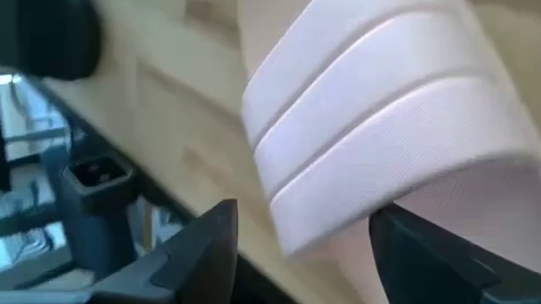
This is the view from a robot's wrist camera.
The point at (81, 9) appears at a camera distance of 301 mm.
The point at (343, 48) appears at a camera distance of 118 mm.
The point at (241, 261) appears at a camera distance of 253 mm.
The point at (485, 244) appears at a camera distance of 130 mm.
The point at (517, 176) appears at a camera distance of 120 mm.
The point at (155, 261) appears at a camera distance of 67 mm.
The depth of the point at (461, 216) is 131 mm.
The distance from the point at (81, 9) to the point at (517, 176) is 324 mm.
